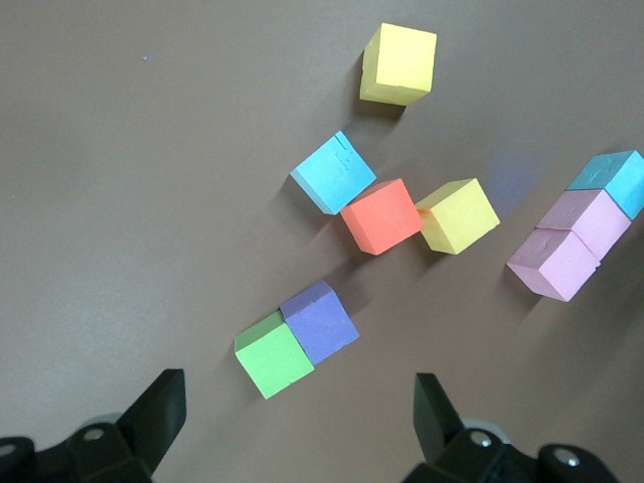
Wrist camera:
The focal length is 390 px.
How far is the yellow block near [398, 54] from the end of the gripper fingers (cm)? 35.2
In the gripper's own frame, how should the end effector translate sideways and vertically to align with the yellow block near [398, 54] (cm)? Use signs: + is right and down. (8.4, -23.4)
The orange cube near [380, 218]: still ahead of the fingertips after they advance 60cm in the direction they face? No.
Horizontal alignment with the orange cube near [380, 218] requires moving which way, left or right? right
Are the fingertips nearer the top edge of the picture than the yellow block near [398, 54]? No.
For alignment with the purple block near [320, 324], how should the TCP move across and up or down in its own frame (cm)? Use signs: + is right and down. (0.5, 4.0)
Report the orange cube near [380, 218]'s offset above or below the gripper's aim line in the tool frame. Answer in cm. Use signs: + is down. -6.9
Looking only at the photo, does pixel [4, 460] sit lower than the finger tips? Yes.
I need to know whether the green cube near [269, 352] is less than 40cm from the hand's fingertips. Yes.
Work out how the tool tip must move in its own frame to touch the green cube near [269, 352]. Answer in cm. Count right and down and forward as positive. (-4.7, 6.7, 22.7)
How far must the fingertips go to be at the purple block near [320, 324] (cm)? 24.0
